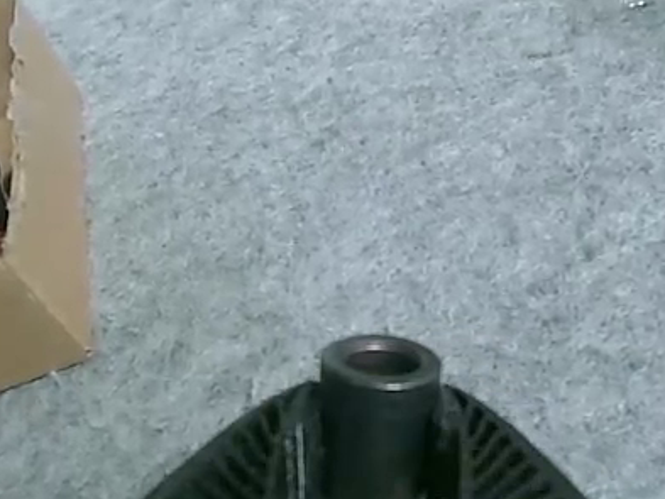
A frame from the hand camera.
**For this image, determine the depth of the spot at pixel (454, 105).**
about 28.3 centimeters

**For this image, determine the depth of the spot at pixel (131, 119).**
about 32.6 centimeters

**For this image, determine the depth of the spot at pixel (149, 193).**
about 29.2 centimeters

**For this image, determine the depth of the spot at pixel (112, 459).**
about 22.1 centimeters

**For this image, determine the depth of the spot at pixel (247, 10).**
about 35.9 centimeters

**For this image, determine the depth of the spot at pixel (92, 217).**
about 29.1 centimeters

